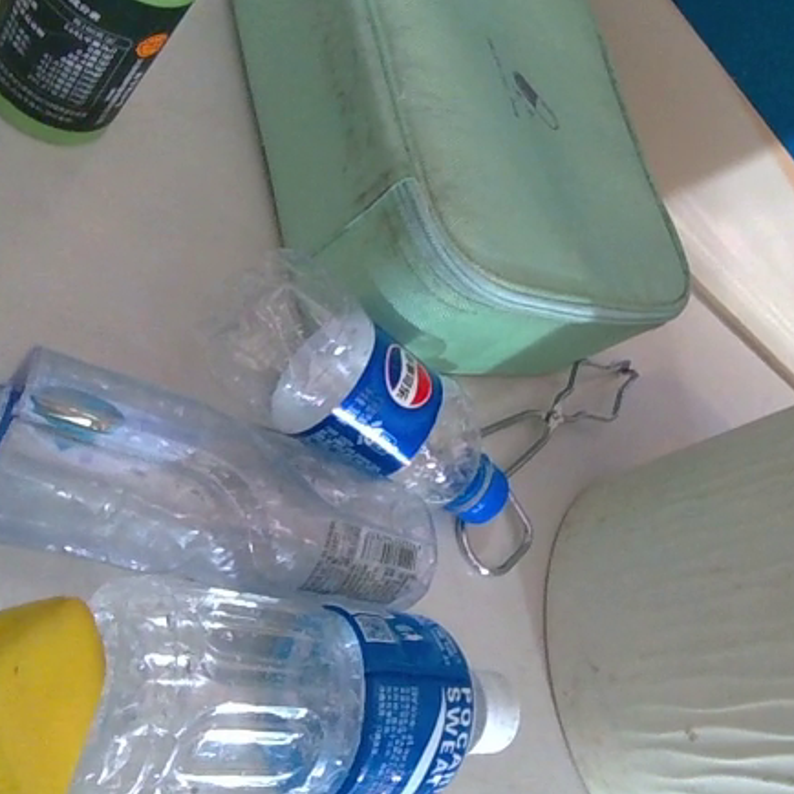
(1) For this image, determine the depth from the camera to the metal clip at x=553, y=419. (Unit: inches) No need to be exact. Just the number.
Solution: 17
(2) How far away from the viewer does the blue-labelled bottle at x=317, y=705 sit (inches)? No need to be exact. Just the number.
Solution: 8
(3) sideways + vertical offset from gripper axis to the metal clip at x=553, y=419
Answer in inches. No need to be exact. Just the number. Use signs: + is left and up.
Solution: -2, -5
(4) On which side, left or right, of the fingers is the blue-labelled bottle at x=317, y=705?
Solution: left
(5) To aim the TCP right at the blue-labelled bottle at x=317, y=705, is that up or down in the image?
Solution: down
